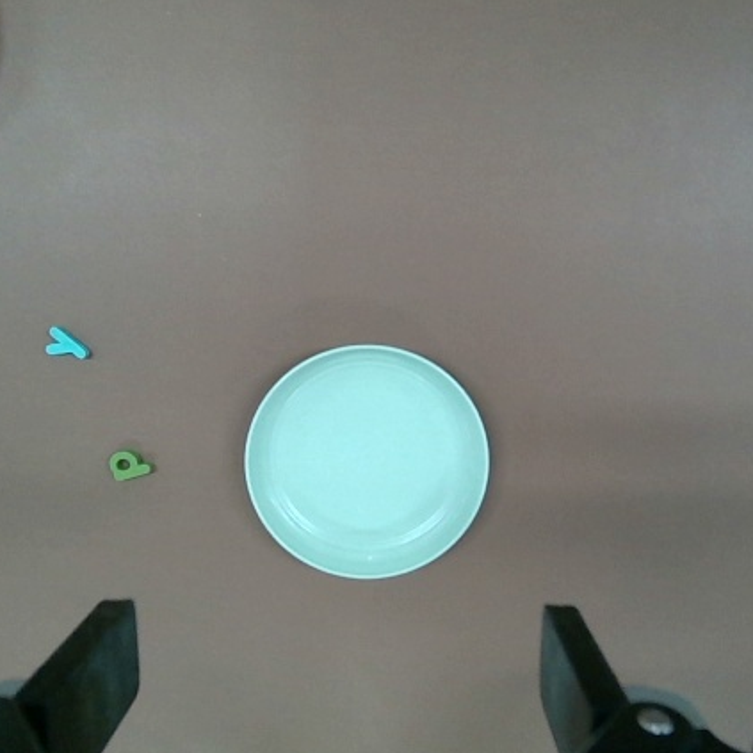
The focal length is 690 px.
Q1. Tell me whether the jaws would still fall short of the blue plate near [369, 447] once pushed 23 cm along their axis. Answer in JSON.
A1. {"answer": true}

